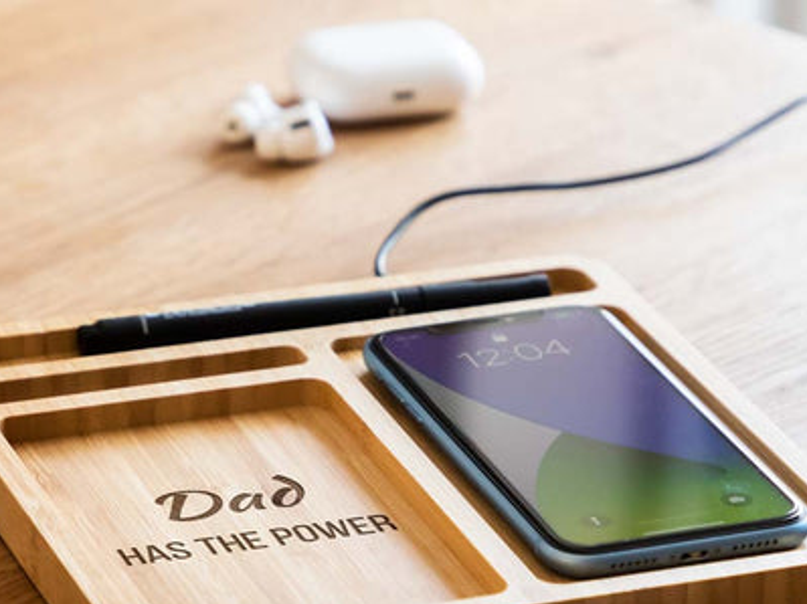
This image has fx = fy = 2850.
Query: Say how far the smartphone at (x=587, y=443) is from the black stylus pen at (x=302, y=314).
a: 12 centimeters b: 48 centimeters c: 95 centimeters d: 24 centimeters
Result: a
Query: Say how far the black charging cable at (x=646, y=170) is from the bamboo desk tray at (x=328, y=510).
a: 118 centimeters b: 60 centimeters c: 31 centimeters
Result: c
Query: Say how far pixel (x=664, y=247) is from pixel (x=464, y=63).
a: 32 centimeters b: 7 centimeters c: 68 centimeters d: 15 centimeters
Result: d
Query: Say how far pixel (x=672, y=120) is from pixel (x=207, y=243).
a: 23 centimeters b: 12 centimeters
Result: a
Query: Compute the depth of the black stylus pen in camera coordinates.
a: 89 centimeters b: 174 centimeters
Result: a
Query: Depth to the smartphone, please.
a: 82 centimeters b: 169 centimeters c: 722 centimeters d: 349 centimeters
Result: a
